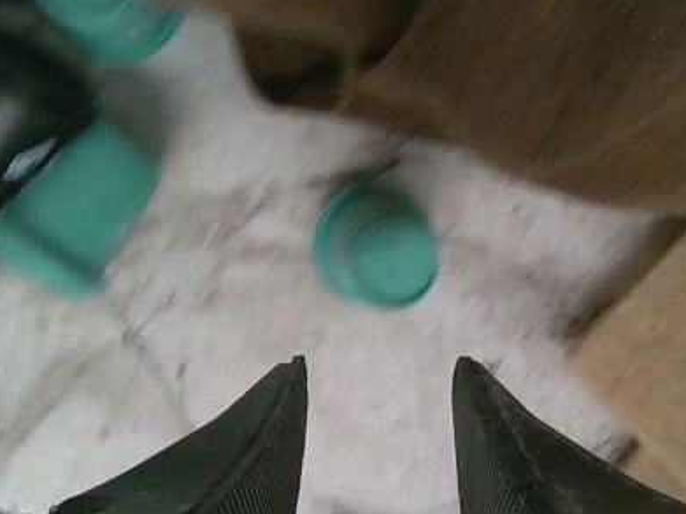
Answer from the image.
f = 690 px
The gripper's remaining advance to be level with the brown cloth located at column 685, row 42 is 2.5 cm.
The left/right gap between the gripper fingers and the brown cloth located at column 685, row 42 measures 5.6 cm to the right.
